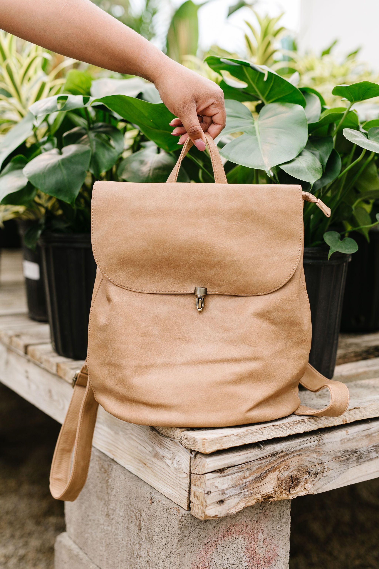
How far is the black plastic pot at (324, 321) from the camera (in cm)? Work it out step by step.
Edges: (337, 251), (320, 373)
Actual size ≈ 22.0 cm
Size in the image = √((337 − 320)² + (373 − 251)²) = 123 px
Focal length ≈ 430 px
Depth = focal length × actual size ÷ size in the image = 430 × 22.0 ÷ 123 = 76.9 cm
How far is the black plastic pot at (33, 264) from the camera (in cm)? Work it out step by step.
Edges: (27, 220), (38, 321)
Actual size ≈ 28.0 cm
Size in the image = √((38 − 27)² + (321 − 220)²) = 102 px
Depth = focal length × actual size ÷ size in the image = 430 × 28.0 ÷ 102 = 118.0 cm
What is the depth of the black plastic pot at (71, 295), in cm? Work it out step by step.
Edges: (66, 233), (78, 359)
Actual size ≈ 26.6 cm
Size in the image = √((78 − 66)² + (359 − 233)²) = 127 px
Depth = focal length × actual size ÷ size in the image = 430 × 26.6 ÷ 127 = 90.1 cm
